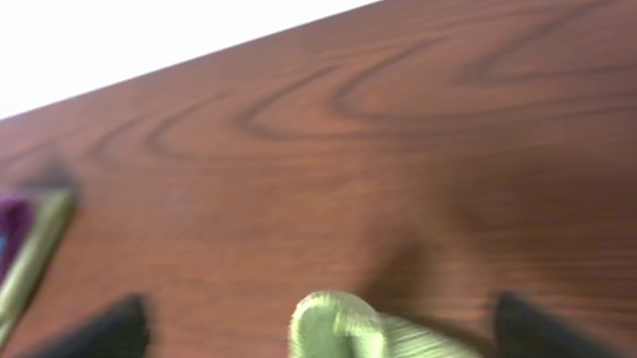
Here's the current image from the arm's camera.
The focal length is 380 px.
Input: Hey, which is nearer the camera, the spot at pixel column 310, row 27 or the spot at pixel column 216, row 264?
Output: That's the spot at pixel column 216, row 264.
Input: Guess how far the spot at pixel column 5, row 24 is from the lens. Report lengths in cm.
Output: 43.3 cm or so.
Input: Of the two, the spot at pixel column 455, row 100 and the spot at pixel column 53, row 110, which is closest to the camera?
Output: The spot at pixel column 455, row 100 is in front.
